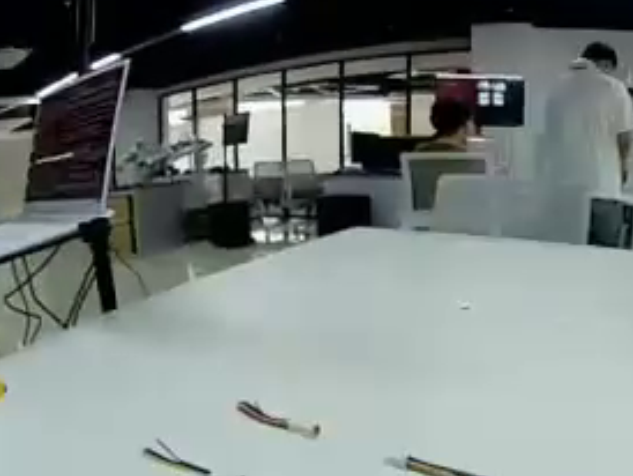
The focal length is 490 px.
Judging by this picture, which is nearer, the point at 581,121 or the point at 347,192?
the point at 581,121

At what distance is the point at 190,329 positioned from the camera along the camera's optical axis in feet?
2.073

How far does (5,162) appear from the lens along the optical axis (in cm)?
504.9

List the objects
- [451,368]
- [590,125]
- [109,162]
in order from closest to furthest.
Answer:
[451,368] < [109,162] < [590,125]

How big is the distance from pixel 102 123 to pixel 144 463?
1.884 ft

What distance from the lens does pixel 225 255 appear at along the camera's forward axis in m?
4.886

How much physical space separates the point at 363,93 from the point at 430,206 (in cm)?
421.7

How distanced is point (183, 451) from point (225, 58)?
6.585 meters

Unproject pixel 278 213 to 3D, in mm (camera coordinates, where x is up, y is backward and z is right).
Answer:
(305, -6105, -477)

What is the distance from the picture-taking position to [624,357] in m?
0.450

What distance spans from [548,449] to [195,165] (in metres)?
6.106

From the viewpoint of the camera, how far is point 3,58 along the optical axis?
4661 millimetres

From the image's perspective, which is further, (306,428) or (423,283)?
(423,283)

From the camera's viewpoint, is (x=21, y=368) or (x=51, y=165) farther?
(x=51, y=165)

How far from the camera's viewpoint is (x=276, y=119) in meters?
6.421

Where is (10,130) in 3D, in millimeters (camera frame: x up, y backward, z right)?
(1430, -5128, -3825)

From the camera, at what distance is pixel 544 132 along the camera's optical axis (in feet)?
7.997

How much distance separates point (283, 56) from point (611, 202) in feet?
15.981

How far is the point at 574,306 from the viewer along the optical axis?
63.5 centimetres

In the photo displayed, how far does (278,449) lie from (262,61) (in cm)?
642.0

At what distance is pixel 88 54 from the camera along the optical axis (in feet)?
2.770

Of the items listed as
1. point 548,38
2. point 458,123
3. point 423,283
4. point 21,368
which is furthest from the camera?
point 548,38

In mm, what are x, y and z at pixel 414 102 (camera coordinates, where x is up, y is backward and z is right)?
(1766, -6078, 1215)
